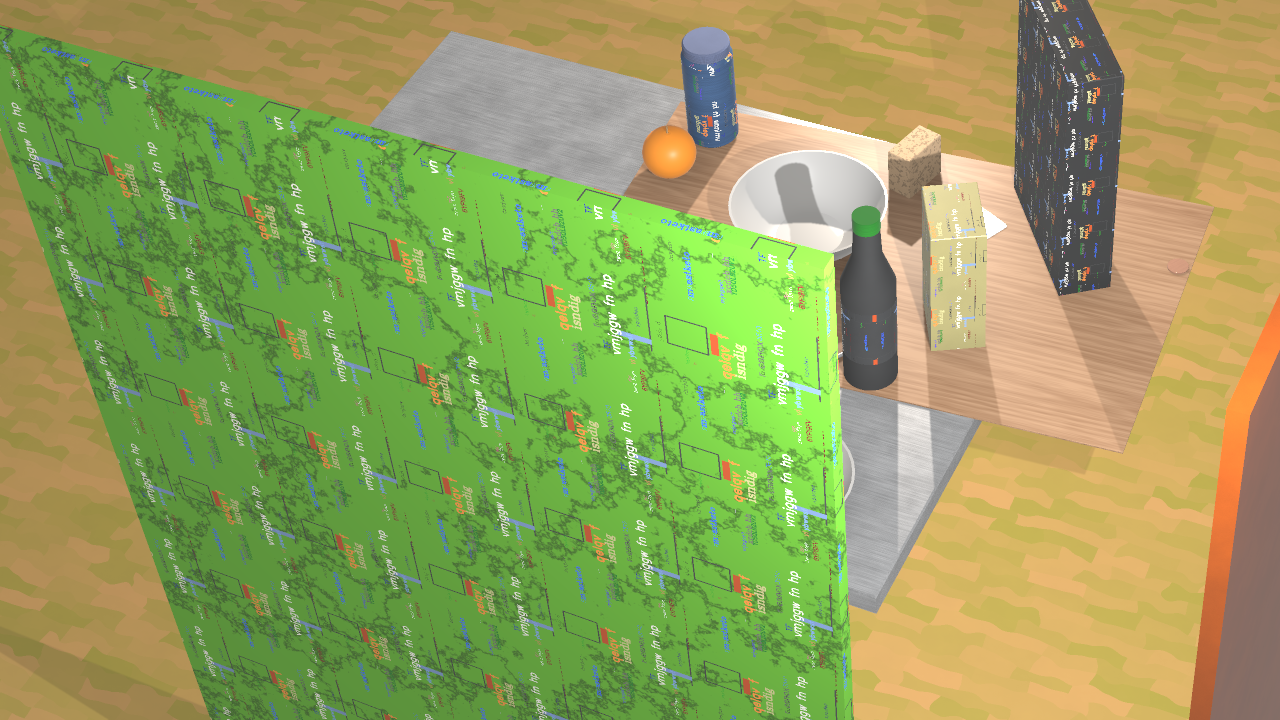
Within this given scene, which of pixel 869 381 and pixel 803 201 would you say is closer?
pixel 869 381

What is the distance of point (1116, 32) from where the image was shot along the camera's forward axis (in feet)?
13.91

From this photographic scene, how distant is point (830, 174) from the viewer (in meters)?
2.86

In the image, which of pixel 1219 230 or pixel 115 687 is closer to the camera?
pixel 115 687

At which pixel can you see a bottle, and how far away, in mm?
[868, 307], 2563 mm

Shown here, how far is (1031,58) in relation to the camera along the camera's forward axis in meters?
2.66

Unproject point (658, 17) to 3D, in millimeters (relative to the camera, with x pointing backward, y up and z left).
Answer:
(-4386, 619, -33)

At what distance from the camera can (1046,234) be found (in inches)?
107.69

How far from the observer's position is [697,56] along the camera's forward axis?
2.86m

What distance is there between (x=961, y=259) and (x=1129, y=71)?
1.70m

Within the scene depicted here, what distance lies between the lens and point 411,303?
2.30 meters

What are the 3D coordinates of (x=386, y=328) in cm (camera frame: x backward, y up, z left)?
(-234.6, 3.0, 24.5)

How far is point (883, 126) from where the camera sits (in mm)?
4118

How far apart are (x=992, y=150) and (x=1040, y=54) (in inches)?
56.92

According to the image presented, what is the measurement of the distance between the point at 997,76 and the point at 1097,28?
1.62 m

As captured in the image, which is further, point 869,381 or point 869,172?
point 869,172

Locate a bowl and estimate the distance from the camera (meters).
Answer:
(806, 198), 2.867 meters

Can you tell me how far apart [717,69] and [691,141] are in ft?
0.31

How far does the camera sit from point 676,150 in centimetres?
288.7
